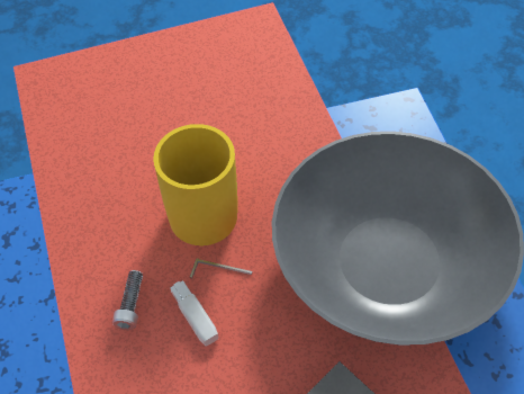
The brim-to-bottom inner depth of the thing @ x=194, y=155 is 81 mm.
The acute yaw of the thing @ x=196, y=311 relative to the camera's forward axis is 31 deg.
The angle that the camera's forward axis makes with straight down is 34 deg.
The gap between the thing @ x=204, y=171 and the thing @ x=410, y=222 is 34 mm.
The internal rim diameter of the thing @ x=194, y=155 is 55 mm.
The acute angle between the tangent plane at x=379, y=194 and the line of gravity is 55 deg.
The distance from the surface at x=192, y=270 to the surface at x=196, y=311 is 42 mm.
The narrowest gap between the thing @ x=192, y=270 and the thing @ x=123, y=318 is 37 mm.
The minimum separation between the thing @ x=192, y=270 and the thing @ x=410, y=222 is 39 mm.
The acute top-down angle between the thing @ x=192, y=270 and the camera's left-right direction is 15 deg.
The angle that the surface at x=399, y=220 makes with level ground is 4 deg.
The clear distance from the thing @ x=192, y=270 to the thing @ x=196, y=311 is 8 mm.
